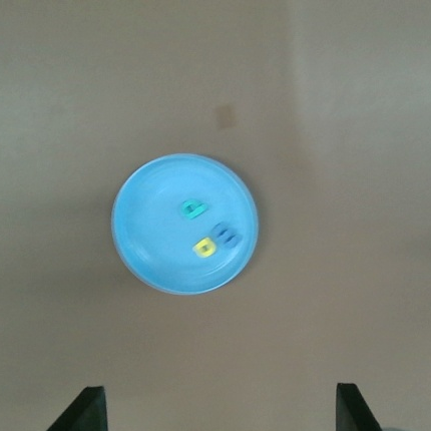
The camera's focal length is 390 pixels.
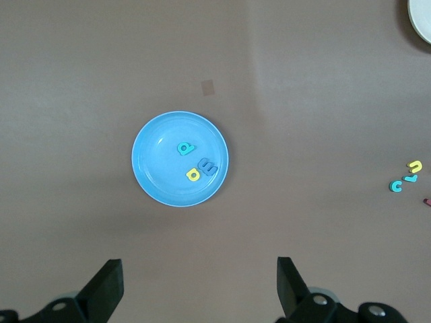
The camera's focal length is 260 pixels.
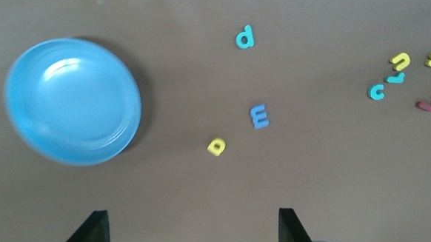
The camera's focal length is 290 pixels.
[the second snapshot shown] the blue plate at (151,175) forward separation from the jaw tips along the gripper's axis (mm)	394
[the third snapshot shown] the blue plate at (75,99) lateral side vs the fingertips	left
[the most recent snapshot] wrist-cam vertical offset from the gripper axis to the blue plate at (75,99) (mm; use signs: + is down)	-47
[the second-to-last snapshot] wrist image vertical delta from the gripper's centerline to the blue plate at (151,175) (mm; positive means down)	-5
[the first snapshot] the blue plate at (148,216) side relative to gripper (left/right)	left
